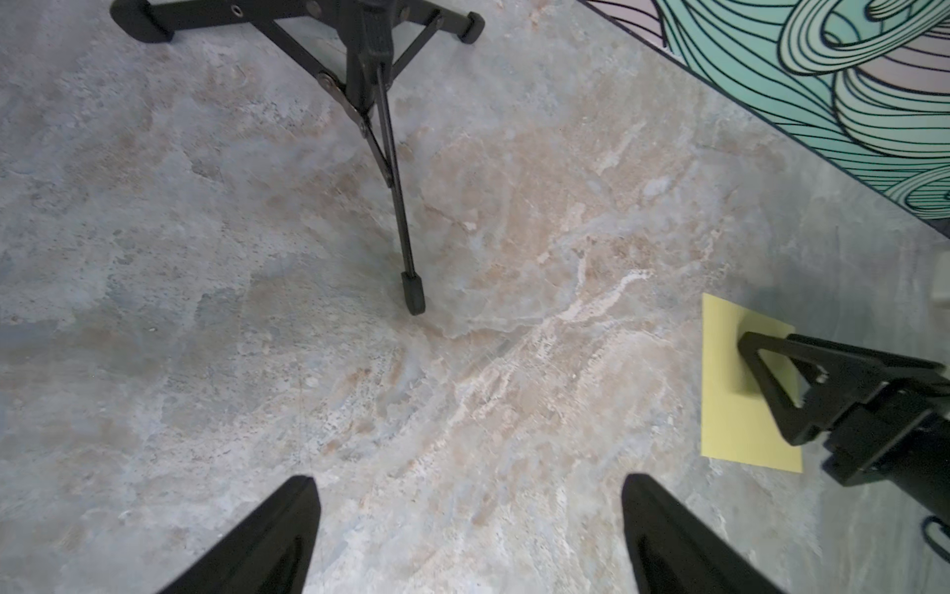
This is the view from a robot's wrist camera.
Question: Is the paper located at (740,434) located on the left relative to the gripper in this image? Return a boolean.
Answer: false

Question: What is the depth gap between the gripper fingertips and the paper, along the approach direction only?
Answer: around 5.1 in

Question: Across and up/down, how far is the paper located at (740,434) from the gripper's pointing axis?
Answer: 8.6 in to the right, 4.7 in down

